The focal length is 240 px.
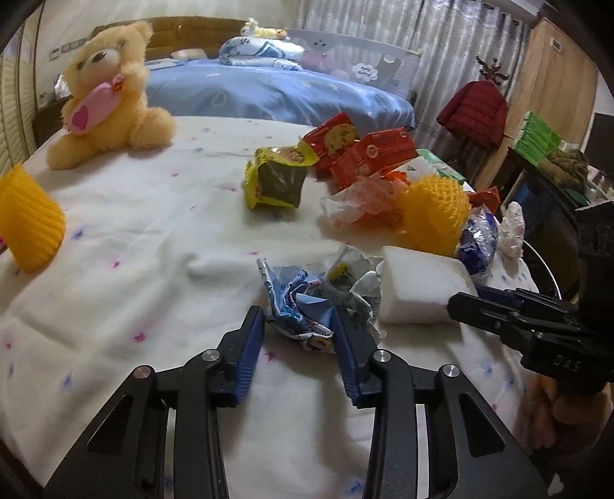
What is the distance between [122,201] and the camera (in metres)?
0.171

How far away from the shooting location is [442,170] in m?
0.262

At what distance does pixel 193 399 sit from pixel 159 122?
31.1 cm

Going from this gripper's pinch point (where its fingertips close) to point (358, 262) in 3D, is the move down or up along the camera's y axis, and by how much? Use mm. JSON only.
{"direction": "up", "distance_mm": 29}

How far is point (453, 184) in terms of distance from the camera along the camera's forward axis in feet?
0.594

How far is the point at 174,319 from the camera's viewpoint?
114 millimetres

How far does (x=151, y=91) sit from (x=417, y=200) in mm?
767

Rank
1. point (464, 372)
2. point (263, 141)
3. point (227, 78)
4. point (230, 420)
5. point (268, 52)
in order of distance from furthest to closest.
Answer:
1. point (268, 52)
2. point (227, 78)
3. point (263, 141)
4. point (464, 372)
5. point (230, 420)

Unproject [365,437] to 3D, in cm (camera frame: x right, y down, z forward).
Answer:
(3.6, 9.5, 9.0)

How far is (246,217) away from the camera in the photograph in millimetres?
184

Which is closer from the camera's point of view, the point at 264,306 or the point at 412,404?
the point at 412,404

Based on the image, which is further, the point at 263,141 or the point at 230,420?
the point at 263,141

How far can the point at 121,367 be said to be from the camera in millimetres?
87

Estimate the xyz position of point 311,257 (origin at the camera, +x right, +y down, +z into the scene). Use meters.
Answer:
(0.011, 0.004, 0.168)

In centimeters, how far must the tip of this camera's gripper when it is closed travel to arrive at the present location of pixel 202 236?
8.6

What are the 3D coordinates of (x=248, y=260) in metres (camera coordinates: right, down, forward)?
(-0.031, 0.006, 0.153)

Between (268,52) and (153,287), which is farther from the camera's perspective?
(268,52)

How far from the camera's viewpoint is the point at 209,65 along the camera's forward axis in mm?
1257

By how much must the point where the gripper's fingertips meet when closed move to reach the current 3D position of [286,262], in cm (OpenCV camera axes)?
(-0.6, -2.8, 2.9)

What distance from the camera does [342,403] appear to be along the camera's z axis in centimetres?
10.2

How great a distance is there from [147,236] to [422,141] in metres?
2.774

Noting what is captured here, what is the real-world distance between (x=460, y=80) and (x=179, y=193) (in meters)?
2.761

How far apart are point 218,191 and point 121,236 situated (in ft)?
0.312

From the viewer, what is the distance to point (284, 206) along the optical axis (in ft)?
0.630

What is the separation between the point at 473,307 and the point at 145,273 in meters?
0.205

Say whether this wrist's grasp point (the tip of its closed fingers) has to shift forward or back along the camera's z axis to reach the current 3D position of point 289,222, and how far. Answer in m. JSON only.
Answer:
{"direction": "forward", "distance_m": 0.059}

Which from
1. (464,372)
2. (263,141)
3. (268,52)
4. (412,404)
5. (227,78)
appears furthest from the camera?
(268,52)
